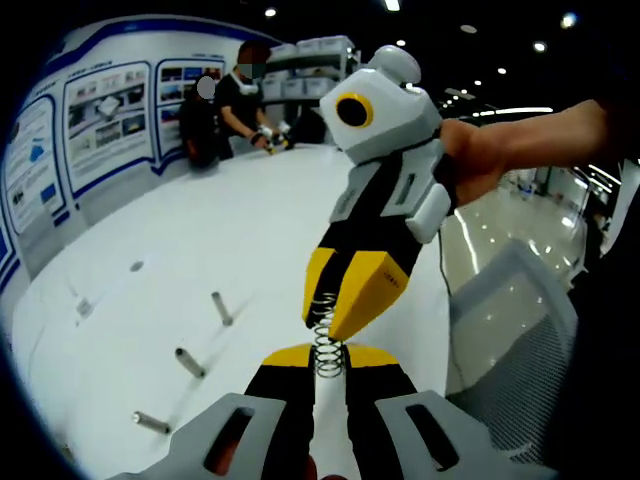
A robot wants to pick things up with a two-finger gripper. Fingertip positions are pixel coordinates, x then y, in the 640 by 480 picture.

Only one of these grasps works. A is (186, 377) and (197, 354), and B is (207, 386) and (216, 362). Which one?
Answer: A

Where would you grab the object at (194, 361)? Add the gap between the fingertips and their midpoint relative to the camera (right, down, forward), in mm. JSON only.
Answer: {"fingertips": [[181, 375], [200, 354]], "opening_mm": 38, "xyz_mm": [-148, 135, 176]}

